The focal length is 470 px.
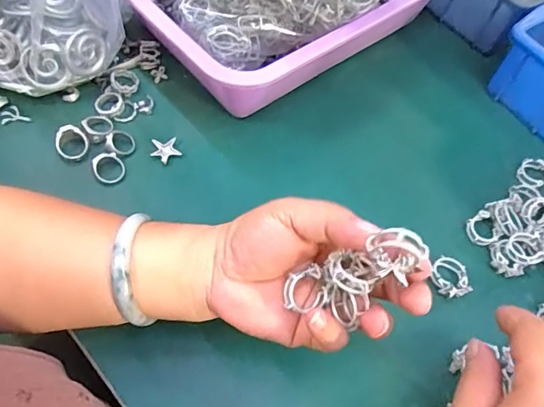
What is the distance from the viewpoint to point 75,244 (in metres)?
0.274

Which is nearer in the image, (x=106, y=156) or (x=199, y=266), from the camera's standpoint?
(x=199, y=266)

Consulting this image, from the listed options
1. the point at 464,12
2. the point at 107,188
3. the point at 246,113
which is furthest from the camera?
the point at 464,12

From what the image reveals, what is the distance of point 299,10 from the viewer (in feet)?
1.171

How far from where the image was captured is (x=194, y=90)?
16.76 inches

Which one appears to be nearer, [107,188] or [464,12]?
[107,188]

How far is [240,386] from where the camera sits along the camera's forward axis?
1.022ft

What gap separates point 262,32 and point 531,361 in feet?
0.943

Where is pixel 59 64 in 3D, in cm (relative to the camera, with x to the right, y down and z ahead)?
(-17.2, -11.3, 38.3)

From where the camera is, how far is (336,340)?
24.7 centimetres

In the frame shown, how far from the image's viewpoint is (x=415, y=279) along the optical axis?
0.786 feet

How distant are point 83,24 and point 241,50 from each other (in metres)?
0.132

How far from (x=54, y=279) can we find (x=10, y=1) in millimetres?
238

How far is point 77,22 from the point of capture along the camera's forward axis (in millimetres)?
382

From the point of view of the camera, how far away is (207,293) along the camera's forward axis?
10.50 inches

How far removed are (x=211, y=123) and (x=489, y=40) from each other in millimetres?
298

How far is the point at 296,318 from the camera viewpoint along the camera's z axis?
270mm

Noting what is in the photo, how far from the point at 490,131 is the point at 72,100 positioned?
377 mm

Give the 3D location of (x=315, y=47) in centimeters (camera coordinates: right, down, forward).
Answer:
(3.3, -11.9, 35.9)

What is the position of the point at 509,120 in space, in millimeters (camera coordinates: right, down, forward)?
(227, -80, 451)

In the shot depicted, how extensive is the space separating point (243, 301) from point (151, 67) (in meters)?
0.265

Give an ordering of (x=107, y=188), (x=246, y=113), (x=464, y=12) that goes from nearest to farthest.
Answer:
(x=107, y=188)
(x=246, y=113)
(x=464, y=12)
